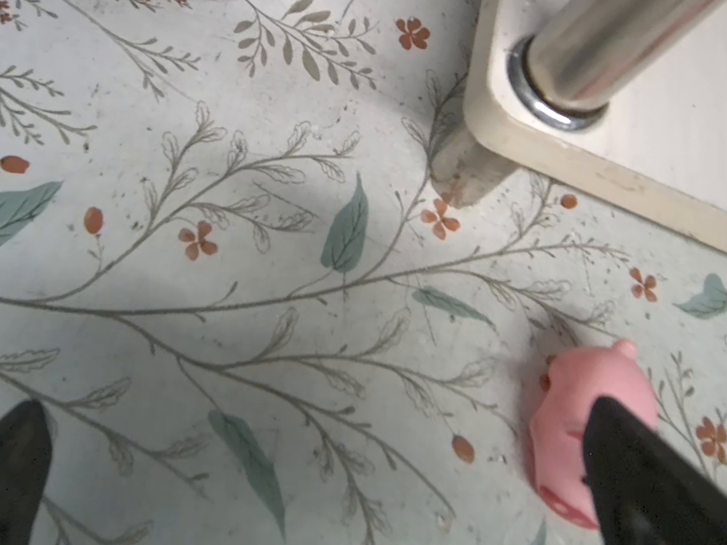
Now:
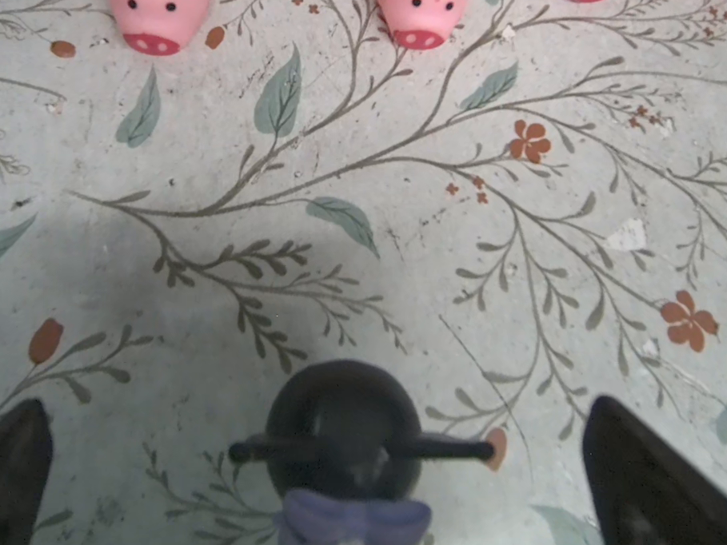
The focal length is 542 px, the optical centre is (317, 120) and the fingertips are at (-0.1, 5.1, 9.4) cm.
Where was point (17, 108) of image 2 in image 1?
[409, 503]
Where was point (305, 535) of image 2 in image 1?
out of view
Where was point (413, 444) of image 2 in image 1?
out of view
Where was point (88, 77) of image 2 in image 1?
[480, 498]
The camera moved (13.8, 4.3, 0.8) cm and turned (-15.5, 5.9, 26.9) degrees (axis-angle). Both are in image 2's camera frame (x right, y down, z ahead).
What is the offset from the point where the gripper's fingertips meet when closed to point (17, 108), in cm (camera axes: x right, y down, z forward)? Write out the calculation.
Match in image 1: (409, 503)
Lens distortion: small
Without the rotation = (409, 503) rotated by (15.5, -5.9, -26.9) degrees = (455, 257)
Shift in x = 455 - 17 = 438 px
Pixels from centre = 455 - 317 = 138 px
Depth = (focal length * move right - pixels from centre * move ahead) / shift = (542 * 13.8 - 138 * 0.8) / 438 = (7479.6 - 110.4) / 438 = 7369.2 / 438 = 16.8 cm
Right of the camera = (x - centre x) * depth / focal length = (17 - 317) * 16.8 / 542 = -9.3 cm
Down from the camera = (y - centre y) * depth / focal length = (108 - 120) * 16.8 / 542 = -0.4 cm
Offset = (right, down, depth) - fingertips = (-9.3, -0.4, 16.8) - (-0.1, 5.1, 9.4) = (-9.2, -5.5, 7.4) cm
Would the fingertips close on that exact spot? no
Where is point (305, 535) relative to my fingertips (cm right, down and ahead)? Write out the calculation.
Match in image 1: out of view, so can't triangulate
Depth by eye ~ 10.6 cm
Right of the camera ~ -0.2 cm
Down from the camera ~ 7.6 cm
Offset = (right, down, depth) - fingertips = (-0.2, 7.6, 10.6) - (-0.1, 5.1, 9.4) = (-0.1, 2.5, 1.2) cm
Would the fingertips close on that exact spot? no
